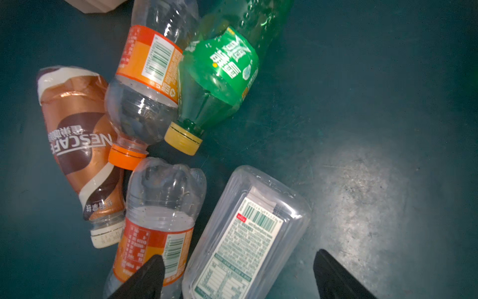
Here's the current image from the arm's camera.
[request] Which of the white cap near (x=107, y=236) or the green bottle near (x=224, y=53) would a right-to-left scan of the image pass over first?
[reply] the green bottle
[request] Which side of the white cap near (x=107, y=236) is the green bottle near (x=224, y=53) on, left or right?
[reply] right
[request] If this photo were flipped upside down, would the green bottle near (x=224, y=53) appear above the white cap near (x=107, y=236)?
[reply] no
